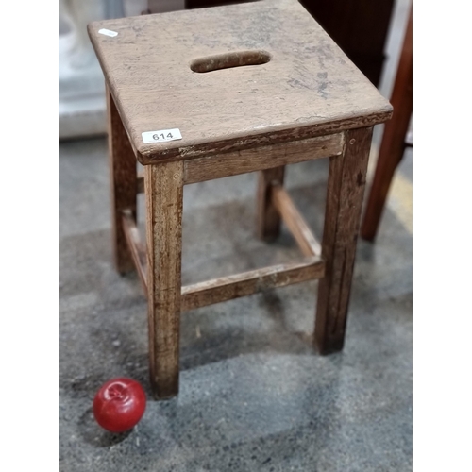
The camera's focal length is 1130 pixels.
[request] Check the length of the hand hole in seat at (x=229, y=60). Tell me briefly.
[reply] close to 0.3 feet
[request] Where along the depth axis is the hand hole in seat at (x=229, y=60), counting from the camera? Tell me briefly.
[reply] Somewhere near 4.7 feet.
